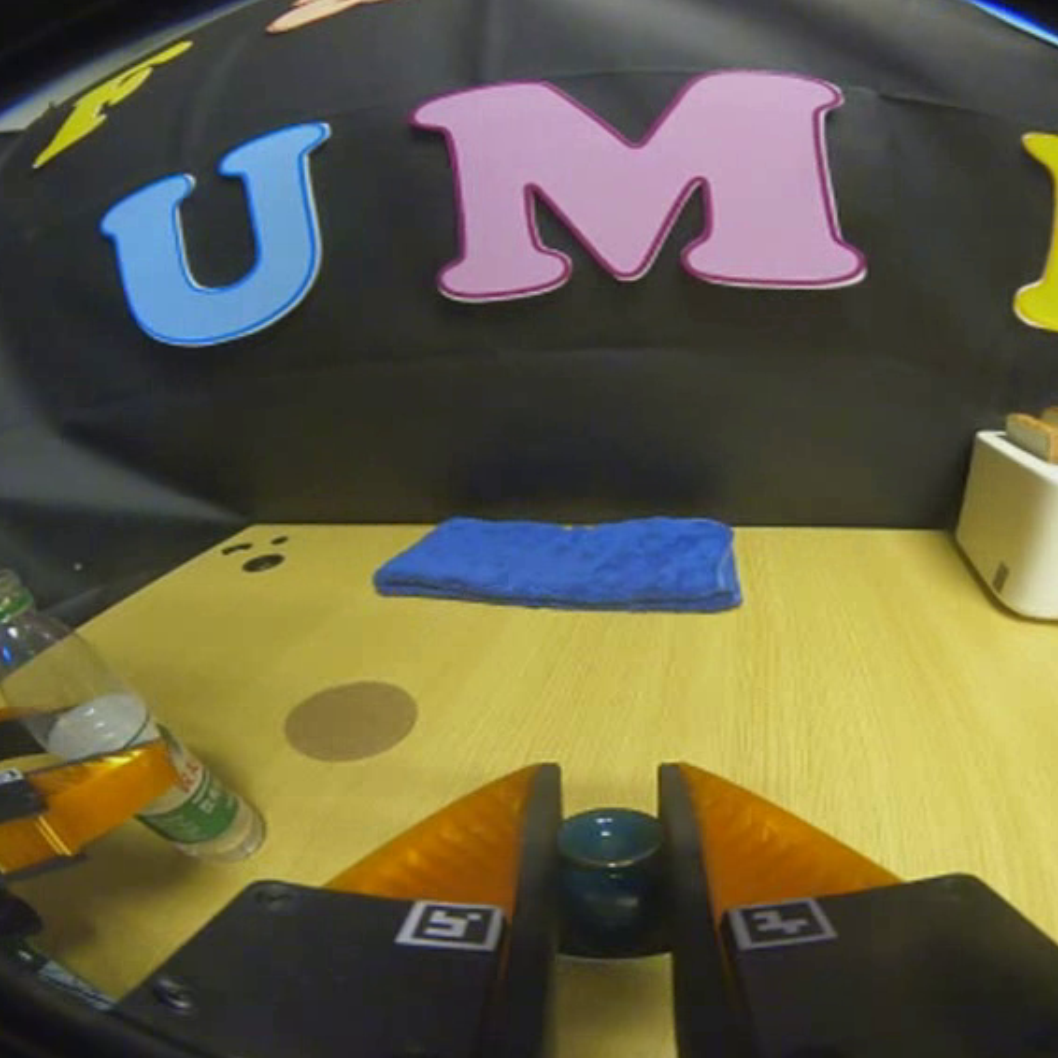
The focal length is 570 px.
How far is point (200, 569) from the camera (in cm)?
58.0
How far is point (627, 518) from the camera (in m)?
0.618
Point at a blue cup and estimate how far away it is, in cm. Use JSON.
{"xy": [614, 857], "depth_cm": 10.6}
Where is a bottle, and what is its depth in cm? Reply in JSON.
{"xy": [191, 819], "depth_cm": 19.5}
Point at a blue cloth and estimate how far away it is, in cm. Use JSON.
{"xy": [647, 563], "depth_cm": 53.4}
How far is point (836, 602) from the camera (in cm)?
48.3
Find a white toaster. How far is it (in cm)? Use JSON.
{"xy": [1055, 516], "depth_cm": 34.4}
